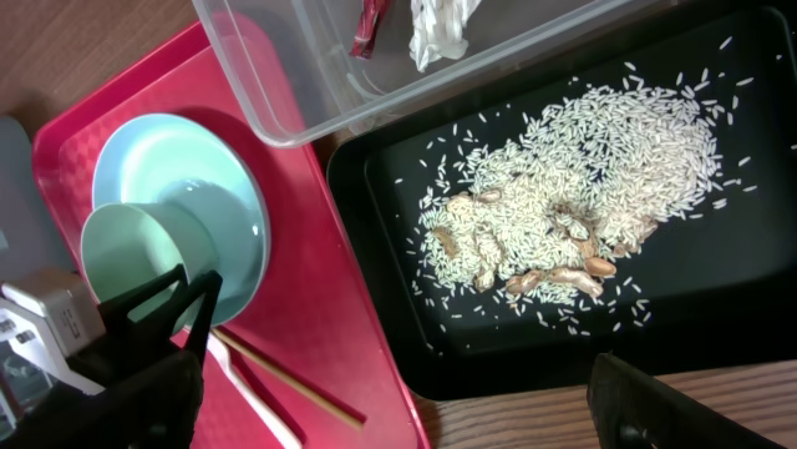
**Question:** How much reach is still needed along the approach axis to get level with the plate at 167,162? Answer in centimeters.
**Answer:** Still 26.3 cm.

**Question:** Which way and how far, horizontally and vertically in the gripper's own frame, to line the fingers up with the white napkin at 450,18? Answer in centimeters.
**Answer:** It's 3.0 cm right and 8.2 cm up in the gripper's frame.

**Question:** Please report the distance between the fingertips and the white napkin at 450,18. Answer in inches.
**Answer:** approx 8.0 in

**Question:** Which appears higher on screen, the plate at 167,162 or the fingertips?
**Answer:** The plate at 167,162 is higher in the camera image.

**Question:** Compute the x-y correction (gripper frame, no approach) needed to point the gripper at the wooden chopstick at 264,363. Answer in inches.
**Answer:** You'd move 4.7 in left and 7.7 in down.

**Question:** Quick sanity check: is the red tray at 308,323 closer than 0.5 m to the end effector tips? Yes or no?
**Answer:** Yes

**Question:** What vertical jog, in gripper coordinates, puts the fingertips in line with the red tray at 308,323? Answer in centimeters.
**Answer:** For the arm to point straight at the red tray at 308,323, its up/down shift in the gripper's frame is 14.8 cm down.

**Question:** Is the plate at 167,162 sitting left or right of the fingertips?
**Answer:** Left, as far as I can tell.

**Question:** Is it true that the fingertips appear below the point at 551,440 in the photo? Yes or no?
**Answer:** No.

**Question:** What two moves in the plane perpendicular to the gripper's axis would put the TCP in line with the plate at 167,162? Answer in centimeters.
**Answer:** To center the plate at 167,162 on the tool axis, the gripper moves 19.7 cm left and 2.5 cm down.

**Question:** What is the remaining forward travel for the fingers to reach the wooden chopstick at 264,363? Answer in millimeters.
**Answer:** Roughly 206 mm.

